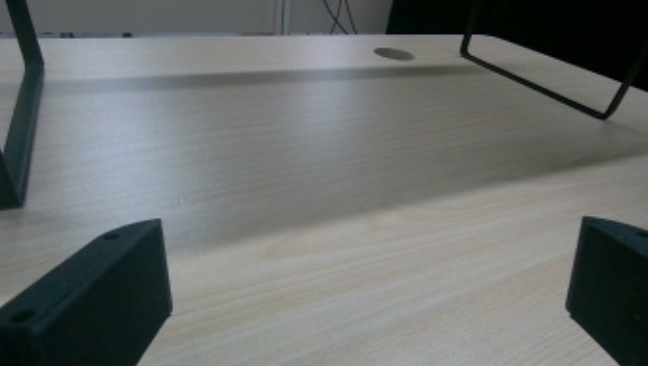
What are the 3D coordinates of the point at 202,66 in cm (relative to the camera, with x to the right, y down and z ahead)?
(-12.9, -12.4, 44.8)

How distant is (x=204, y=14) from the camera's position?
5.331 ft

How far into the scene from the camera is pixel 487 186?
30.0cm

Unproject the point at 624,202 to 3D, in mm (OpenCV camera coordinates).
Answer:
(225, 14, 303)

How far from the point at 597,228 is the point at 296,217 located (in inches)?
6.92

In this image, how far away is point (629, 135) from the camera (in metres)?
0.422

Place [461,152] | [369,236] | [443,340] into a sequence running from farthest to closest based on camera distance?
[461,152] > [369,236] > [443,340]

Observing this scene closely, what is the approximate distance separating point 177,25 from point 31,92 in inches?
56.09

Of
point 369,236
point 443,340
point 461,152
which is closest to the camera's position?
point 443,340

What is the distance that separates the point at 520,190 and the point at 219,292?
226 millimetres

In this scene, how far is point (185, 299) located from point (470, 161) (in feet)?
0.794

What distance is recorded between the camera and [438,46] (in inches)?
25.57

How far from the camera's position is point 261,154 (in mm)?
305

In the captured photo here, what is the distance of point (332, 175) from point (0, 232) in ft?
0.618

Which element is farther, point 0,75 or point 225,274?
point 0,75

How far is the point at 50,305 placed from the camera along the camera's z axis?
59mm

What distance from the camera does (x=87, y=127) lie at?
30.9 centimetres

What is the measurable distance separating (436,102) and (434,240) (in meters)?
0.234

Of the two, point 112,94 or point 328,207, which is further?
point 112,94

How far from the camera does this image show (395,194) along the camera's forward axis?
27.8cm

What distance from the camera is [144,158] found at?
28.3cm

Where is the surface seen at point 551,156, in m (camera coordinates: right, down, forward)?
(0.198, -0.023, 0.359)
